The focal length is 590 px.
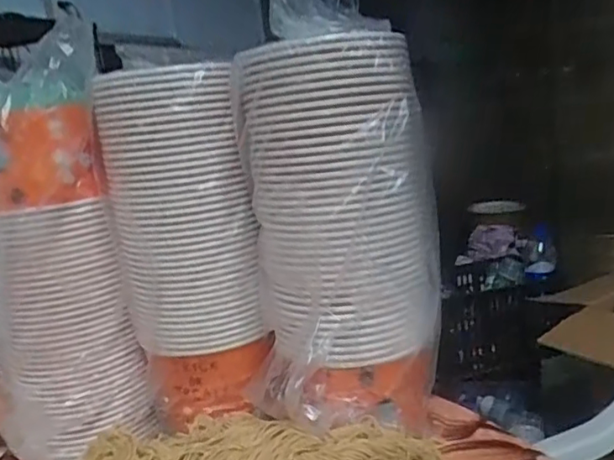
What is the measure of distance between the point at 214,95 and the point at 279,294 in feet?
0.67

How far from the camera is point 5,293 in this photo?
0.63 m

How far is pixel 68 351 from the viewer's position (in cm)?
64.9

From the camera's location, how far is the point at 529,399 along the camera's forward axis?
1.75 meters

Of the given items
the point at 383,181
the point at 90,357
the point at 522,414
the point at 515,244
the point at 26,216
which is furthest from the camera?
the point at 515,244

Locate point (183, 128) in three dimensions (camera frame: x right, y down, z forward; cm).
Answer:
(-12.1, -10.0, 58.1)

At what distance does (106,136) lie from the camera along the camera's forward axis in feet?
1.97

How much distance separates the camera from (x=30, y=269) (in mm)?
613

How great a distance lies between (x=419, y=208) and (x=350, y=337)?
5.44 inches

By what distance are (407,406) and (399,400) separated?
0.01 metres

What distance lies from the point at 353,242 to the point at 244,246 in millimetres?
146

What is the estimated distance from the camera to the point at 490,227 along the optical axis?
2546 millimetres

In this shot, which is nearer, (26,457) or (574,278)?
(26,457)

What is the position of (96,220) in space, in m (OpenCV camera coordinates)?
(-0.224, -0.010, 0.634)

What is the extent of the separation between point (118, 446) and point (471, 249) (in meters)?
2.13

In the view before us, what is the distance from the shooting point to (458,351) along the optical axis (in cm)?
172.9

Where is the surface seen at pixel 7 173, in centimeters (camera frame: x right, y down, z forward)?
(-29.8, -5.7, 59.8)

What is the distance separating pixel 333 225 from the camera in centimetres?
52.6

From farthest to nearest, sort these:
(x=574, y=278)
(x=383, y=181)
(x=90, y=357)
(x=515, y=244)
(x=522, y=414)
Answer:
(x=515, y=244)
(x=574, y=278)
(x=522, y=414)
(x=90, y=357)
(x=383, y=181)

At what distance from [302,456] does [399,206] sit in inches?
9.25

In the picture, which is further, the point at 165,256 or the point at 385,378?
the point at 165,256

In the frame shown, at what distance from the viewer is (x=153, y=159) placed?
23.56 inches

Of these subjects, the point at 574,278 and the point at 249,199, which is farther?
the point at 574,278
